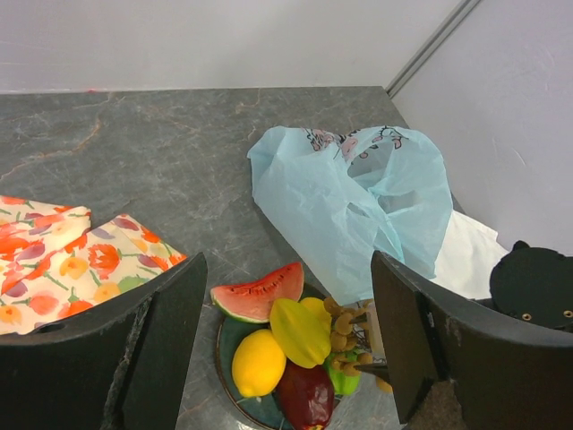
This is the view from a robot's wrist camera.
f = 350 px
Q: Which one is the hand closer to, the floral cloth @ 60,270 or the lemon @ 260,360?
A: the lemon
Q: Give the along-axis distance from the fingertip plane to the watermelon slice @ 247,302.
A: about 0.134 m
Q: The ridged yellow fruit @ 299,331 - right of the hand or not?
A: yes
Q: Say whether the arm needs to shift left or right to align with the watermelon slice @ 247,302.
A: left
